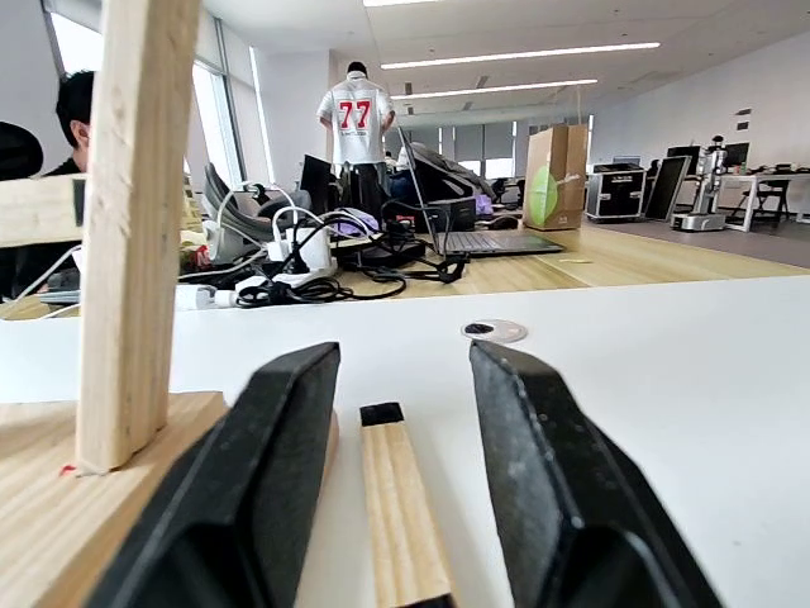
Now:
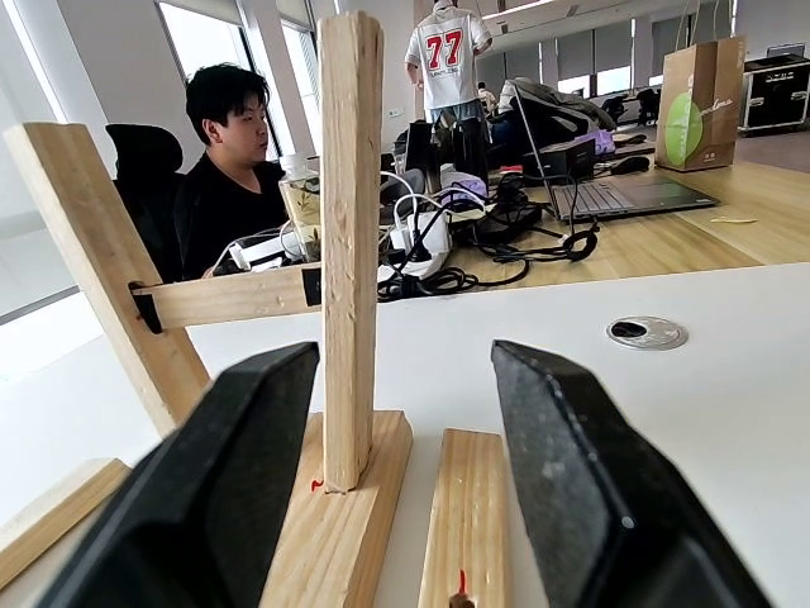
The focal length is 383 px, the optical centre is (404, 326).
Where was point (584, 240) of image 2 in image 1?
[454, 265]
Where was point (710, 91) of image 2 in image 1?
[563, 166]
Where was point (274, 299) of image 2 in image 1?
[31, 217]
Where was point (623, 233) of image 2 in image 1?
[489, 266]
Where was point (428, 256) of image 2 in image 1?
[306, 270]
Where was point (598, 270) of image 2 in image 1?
[463, 289]
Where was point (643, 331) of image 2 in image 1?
[491, 329]
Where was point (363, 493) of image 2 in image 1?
[131, 472]
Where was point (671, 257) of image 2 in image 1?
[524, 283]
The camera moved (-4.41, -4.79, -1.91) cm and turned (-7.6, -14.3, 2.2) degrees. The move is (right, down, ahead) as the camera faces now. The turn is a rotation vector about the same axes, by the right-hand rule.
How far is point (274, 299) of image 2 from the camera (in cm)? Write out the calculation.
Same point in image 1: (31, 217)
Lens distortion: small
Corrected for the turn = (31, 217) rotated by (7.6, 14.3, -2.2) degrees = (169, 196)
Shift in x = 169 - 274 = -105 px
Pixels from centre = 169 - 404 = -235 px
Depth = (focal length · move right - pixels from centre · move ahead) / shift = (383 · (-4.41) - (-235) · (-1.91)) / (-105) = (-1689.03 - 448.85) / (-105) = -2137.88 / (-105) = 20.4 cm
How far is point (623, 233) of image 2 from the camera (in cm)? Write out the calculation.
Same point in image 1: (489, 266)
Lens distortion: small
Corrected for the turn = (489, 266) rotated by (7.6, 14.3, -2.2) degrees = (599, 198)
Shift in y = 198 - 233 = -35 px
Pixels from centre = 198 - 326 = -128 px
Depth = (focal length · move down - pixels from centre · move ahead) / shift = (383 · (-4.79) - (-128) · (-1.91)) / (-35) = (-1834.57 - 244.48) / (-35) = -2079.05 / (-35) = 59.4 cm
